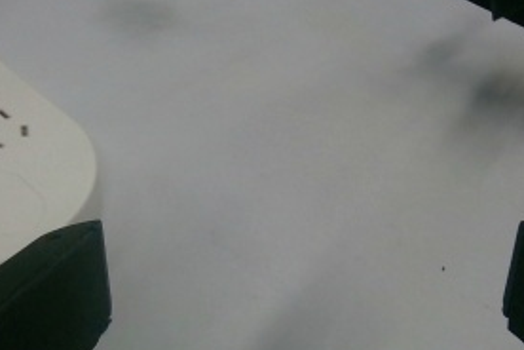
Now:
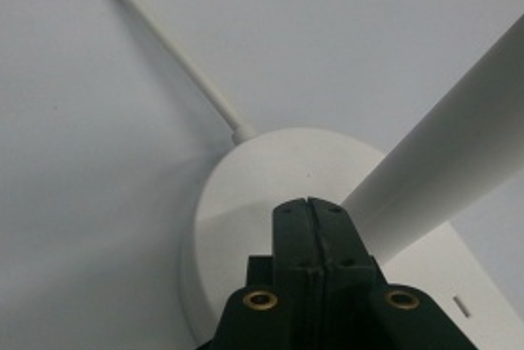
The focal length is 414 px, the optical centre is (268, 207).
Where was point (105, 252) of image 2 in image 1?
out of view
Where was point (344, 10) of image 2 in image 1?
out of view
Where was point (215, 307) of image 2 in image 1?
out of view
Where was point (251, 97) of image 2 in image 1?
out of view
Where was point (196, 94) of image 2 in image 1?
out of view
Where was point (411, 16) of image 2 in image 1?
out of view
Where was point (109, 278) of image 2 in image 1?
out of view
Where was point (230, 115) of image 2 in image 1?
out of view
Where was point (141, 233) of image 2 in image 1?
out of view
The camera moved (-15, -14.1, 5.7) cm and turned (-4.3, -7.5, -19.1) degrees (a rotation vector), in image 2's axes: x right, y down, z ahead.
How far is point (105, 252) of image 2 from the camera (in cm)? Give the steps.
Same point in image 1: out of view, so can't triangulate
Estimated depth ≈ 14.1 cm
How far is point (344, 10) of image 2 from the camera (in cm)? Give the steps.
Same point in image 1: out of view, so can't triangulate
Estimated depth ≈ 25.6 cm
